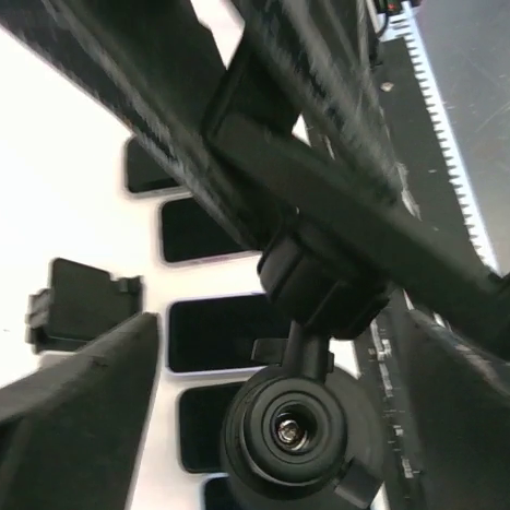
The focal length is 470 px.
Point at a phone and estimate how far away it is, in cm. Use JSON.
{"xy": [215, 327], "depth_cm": 45.5}
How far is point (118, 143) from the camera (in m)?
0.539
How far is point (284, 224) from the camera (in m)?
0.093
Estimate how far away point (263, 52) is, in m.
0.080
